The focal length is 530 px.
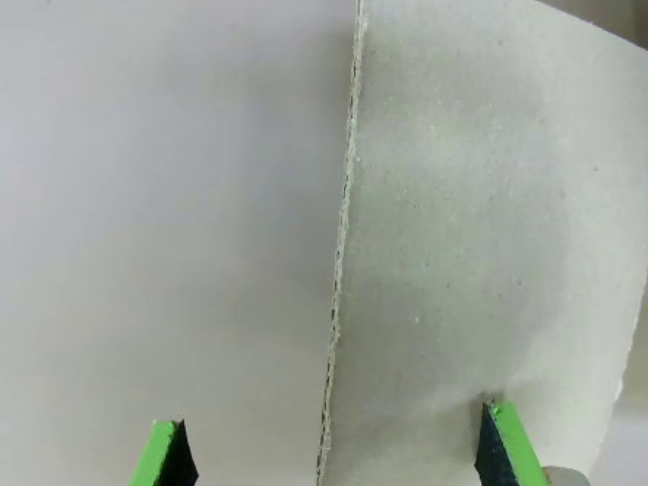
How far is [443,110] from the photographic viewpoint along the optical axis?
0.12m

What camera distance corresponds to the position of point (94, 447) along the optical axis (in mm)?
320

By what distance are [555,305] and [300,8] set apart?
0.655 feet

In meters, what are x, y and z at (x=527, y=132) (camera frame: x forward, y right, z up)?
(0.130, 0.053, 0.029)

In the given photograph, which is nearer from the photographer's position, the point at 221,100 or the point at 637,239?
the point at 637,239

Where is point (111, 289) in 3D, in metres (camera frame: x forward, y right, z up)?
(0.297, -0.126, -0.026)

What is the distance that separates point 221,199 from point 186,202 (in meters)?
0.02

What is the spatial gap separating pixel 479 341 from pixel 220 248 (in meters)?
0.18

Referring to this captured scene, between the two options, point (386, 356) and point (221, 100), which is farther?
point (221, 100)

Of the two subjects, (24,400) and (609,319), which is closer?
(609,319)

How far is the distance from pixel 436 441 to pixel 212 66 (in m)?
0.22

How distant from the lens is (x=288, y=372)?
11.70 inches

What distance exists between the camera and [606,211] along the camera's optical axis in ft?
0.46

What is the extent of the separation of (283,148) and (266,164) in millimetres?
12

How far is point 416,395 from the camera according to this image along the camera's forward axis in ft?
0.45

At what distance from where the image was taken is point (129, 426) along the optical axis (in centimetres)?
31.4

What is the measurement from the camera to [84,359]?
1.008 ft

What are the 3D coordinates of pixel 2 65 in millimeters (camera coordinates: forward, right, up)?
(276, -198, 115)

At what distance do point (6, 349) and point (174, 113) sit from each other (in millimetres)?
200

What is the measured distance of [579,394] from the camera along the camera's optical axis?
149 mm

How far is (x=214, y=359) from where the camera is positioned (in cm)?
30.0
